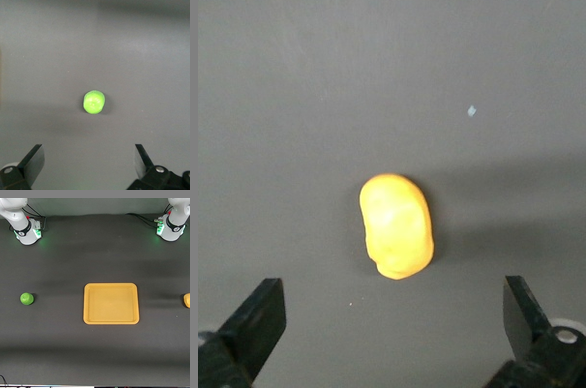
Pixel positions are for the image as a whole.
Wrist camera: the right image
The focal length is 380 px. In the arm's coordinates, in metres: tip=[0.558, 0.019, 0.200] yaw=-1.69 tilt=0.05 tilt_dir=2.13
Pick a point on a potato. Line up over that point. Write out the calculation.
Potato: pixel (396, 226)
Where the gripper would land: (413, 214)
Gap right in the image ≈ -0.014 m
Gap up in the image ≈ -0.009 m
Image right, in the arm's axes = (cos(yaw), sin(yaw)) = (cos(-1.69), sin(-1.69)) = (-0.119, -0.993)
Image up, in the arm's axes = (-sin(yaw), cos(yaw)) = (0.993, -0.119)
Move = gap right × image right + gap up × image up = -0.014 × (-0.119, -0.993) + (-0.009) × (0.993, -0.119) = (-0.007, 0.015) m
Target = tip + move = (0.558, 0.019) + (-0.007, 0.015) = (0.551, 0.034) m
Length of the move = √((-0.007)² + 0.015²) = 0.017 m
Lined up before the move (within 0.02 m)? 0.017 < 0.02, so yes
